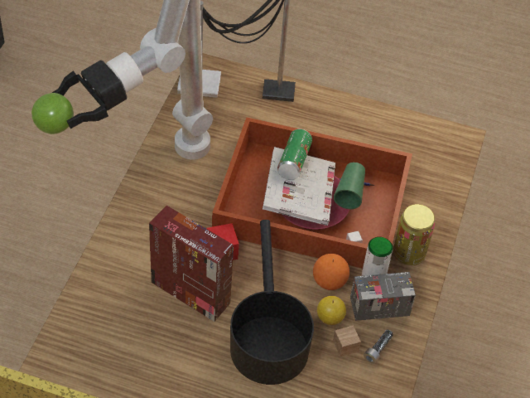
Question: Tell me the distance from the camera to the block seen at x=346, y=341.
Answer: 2.33 m

Question: Compute the depth of the cup seen at x=350, y=186 in camera coordinates.
Answer: 2.52 m

Question: Work out how far the cup seen at x=350, y=186 is from the block seen at x=346, y=341.
Answer: 0.38 m

Question: Range to the bolt seen at x=378, y=347?
Answer: 2.34 m

Question: What's the depth to the surface at x=404, y=385?
Answer: 2.32 m

Question: What is the distance between the camera and the surface at x=241, y=328?
Answer: 2.38 m

Question: Depth reading at the pot seen at x=270, y=328?
Answer: 2.38 m

Question: For the surface at x=409, y=17 and the surface at x=317, y=199, whose distance to the camera is larger?
Answer: the surface at x=409, y=17

